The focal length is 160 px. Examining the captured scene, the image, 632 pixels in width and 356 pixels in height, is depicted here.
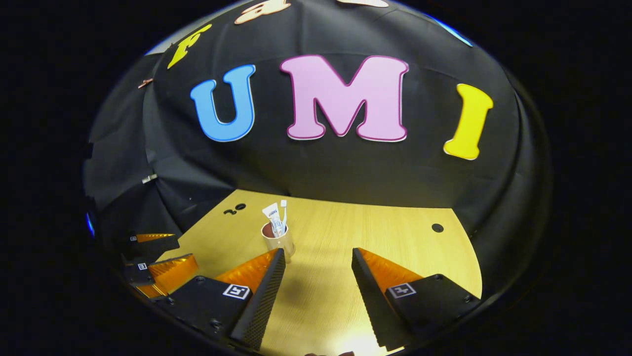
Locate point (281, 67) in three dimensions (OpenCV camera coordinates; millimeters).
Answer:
(-101, -376, 338)

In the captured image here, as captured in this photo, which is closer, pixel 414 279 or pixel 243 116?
pixel 414 279

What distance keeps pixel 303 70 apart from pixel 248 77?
0.174 meters

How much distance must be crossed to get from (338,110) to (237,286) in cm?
46.6

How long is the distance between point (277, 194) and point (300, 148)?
1.037ft

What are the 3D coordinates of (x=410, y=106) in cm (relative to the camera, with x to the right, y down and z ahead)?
(27.0, -24.7, 35.0)

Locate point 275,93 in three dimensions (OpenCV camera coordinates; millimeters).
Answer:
(-124, -301, 397)

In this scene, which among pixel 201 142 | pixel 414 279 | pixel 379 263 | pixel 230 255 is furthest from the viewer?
pixel 201 142

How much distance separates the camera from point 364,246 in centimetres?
44.1

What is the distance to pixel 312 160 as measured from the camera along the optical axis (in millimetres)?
537

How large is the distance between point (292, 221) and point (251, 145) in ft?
1.177

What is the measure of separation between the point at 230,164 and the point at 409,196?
76.4 centimetres

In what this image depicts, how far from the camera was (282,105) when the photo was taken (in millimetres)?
418

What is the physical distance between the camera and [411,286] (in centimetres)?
5.9

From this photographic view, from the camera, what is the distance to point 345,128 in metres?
0.436

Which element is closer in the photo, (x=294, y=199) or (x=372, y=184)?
(x=372, y=184)

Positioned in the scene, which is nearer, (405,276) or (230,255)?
(405,276)

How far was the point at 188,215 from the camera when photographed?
716 millimetres

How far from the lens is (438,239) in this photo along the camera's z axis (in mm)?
395

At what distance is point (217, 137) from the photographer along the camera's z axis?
1.638 ft

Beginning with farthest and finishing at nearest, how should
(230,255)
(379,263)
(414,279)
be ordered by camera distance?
(230,255)
(379,263)
(414,279)

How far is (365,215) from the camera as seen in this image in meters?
0.575
